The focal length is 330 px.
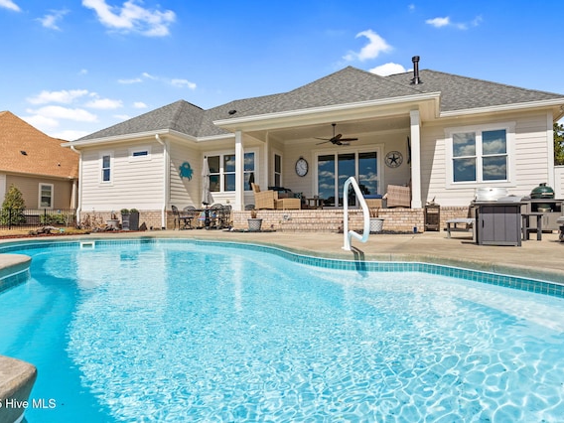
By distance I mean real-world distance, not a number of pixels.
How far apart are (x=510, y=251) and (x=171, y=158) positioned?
11.3 meters

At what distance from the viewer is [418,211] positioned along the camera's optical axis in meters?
8.69

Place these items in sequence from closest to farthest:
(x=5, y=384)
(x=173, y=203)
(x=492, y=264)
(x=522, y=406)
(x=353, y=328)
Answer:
(x=5, y=384) < (x=522, y=406) < (x=353, y=328) < (x=492, y=264) < (x=173, y=203)

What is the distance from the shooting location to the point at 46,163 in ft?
60.4

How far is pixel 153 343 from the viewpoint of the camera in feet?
8.66

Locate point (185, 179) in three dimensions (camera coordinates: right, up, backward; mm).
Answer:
(-3930, 1313, -13434)

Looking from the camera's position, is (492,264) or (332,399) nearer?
(332,399)

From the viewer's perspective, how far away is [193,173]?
45.3ft

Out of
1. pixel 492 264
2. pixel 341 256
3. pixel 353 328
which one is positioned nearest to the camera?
pixel 353 328

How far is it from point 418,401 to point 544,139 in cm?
1027

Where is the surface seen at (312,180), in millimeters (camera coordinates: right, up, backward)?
(1210, 1248, -13168)

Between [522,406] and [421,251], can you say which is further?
[421,251]

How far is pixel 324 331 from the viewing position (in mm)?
2854

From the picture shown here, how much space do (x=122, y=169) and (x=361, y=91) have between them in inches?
385

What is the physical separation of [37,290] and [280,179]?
9.92 meters

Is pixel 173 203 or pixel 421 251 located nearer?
pixel 421 251

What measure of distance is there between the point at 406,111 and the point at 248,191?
21.2ft

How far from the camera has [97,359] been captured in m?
2.37

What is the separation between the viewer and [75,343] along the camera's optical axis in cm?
268

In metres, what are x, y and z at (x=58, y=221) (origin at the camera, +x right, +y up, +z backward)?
(-10.23, -0.47, -15.13)

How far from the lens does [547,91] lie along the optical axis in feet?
30.2

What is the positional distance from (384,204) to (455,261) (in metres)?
5.67

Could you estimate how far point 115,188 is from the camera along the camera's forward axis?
13608mm
